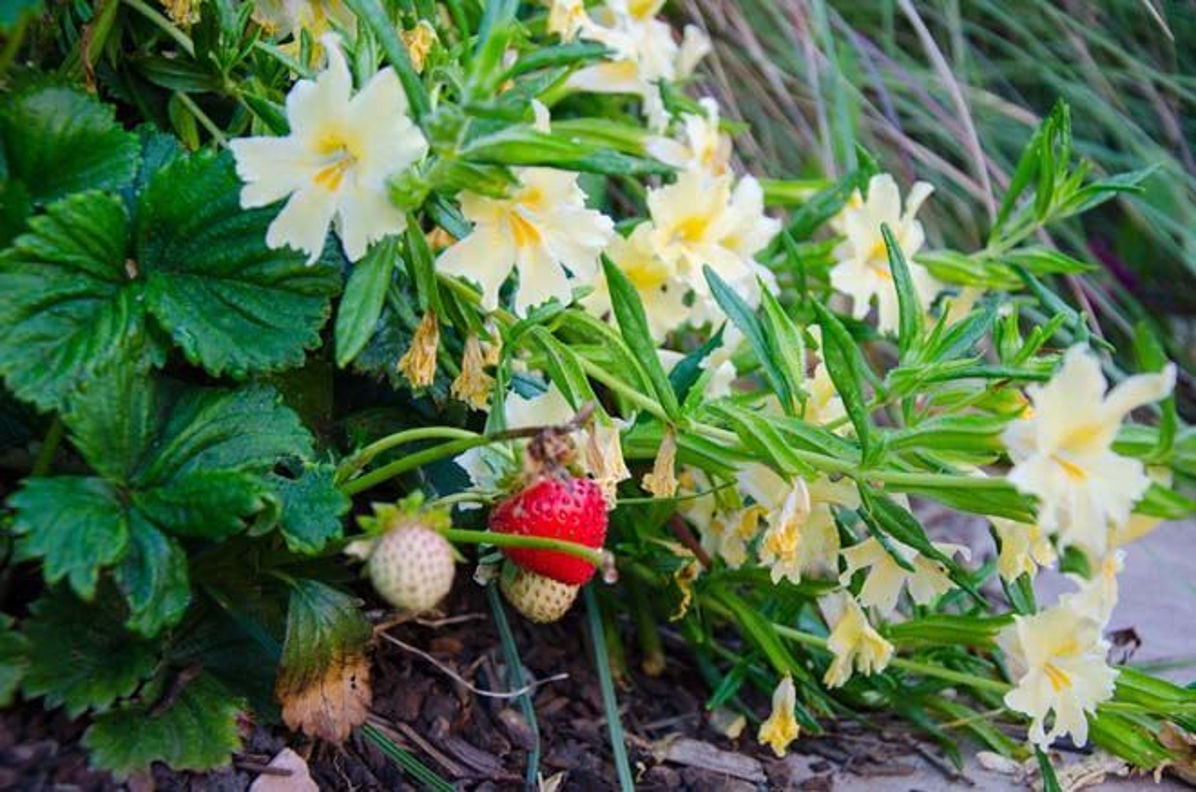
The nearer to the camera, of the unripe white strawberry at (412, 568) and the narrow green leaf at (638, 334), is the unripe white strawberry.
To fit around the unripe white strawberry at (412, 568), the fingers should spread 0.017 m.
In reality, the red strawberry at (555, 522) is 0.025 m wide.
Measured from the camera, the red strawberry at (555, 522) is 0.412 m away.
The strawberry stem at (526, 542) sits 0.395 m from the camera.
